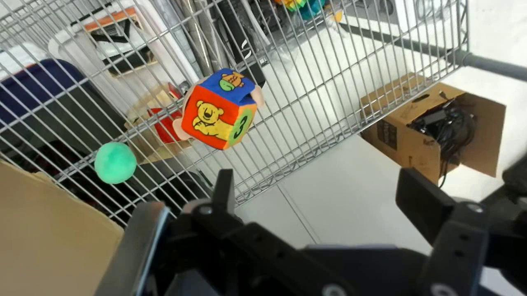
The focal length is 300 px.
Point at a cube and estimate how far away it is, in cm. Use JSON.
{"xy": [218, 111], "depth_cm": 43.9}
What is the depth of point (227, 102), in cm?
43.2
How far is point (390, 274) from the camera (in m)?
0.086
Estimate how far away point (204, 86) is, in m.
0.439
